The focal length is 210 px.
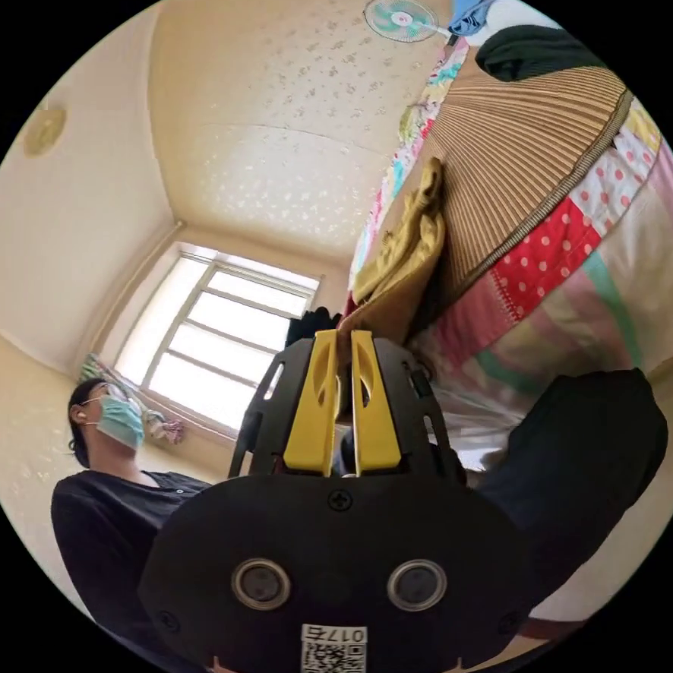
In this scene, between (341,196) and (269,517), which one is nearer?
(269,517)

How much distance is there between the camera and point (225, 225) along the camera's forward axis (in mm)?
2325

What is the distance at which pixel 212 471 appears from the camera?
1.448 meters

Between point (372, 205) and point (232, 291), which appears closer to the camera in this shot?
point (372, 205)

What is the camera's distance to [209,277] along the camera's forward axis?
8.291 feet

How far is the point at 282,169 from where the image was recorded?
5.195 ft

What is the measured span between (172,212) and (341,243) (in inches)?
99.42

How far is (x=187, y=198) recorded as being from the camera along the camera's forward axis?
199.8 centimetres

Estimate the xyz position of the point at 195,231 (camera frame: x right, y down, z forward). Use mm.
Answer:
(-2057, -1524, 2501)

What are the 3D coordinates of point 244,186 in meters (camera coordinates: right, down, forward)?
(-0.963, -1.560, 1.794)

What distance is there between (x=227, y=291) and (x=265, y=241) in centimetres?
78.6

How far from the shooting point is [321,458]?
61 millimetres

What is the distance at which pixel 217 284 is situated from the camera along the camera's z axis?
2496 millimetres

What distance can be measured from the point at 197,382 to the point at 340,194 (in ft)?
7.626

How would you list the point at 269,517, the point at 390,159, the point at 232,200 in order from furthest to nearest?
the point at 232,200
the point at 390,159
the point at 269,517

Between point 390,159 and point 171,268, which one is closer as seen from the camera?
point 390,159

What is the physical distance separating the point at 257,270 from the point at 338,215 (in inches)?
49.85

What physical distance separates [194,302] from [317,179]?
2021 millimetres

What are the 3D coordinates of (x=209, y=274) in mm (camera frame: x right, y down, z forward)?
(-1722, -834, 2528)

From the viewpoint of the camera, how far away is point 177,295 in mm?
2354

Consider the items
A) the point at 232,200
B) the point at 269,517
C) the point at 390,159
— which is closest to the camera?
the point at 269,517

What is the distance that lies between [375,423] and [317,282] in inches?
96.28

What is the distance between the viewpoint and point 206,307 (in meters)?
2.318
